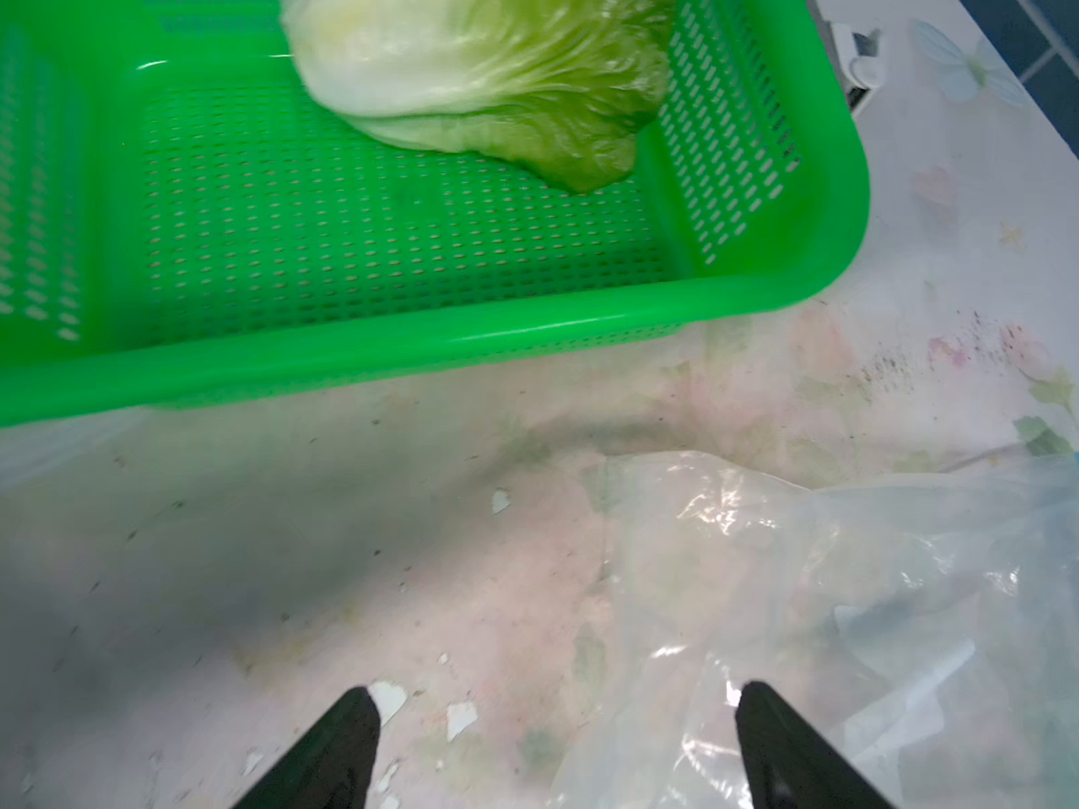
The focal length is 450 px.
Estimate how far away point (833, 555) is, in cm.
24.7
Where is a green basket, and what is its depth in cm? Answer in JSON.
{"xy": [177, 243], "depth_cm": 22.8}
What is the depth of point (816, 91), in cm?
18.5
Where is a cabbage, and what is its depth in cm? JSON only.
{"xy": [532, 82], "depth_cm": 20.4}
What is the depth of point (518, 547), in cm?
22.4
